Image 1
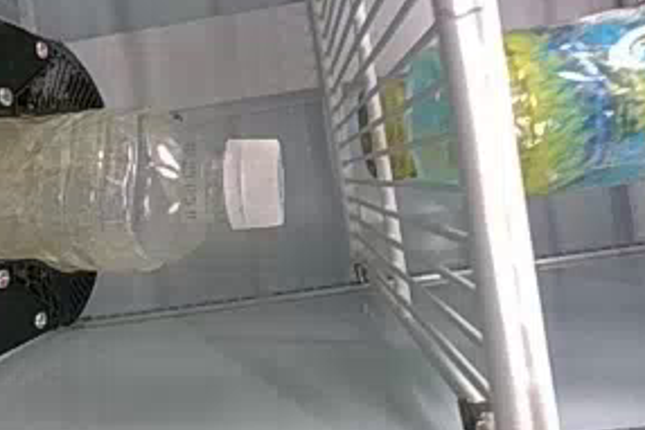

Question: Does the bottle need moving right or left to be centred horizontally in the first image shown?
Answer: Right.

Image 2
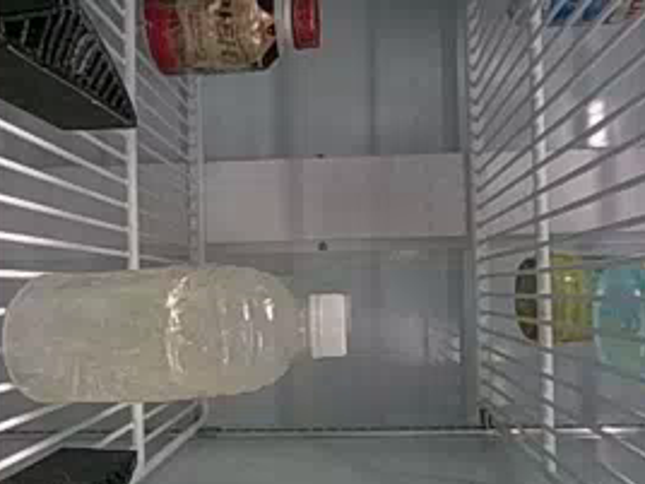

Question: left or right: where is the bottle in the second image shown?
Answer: Left.

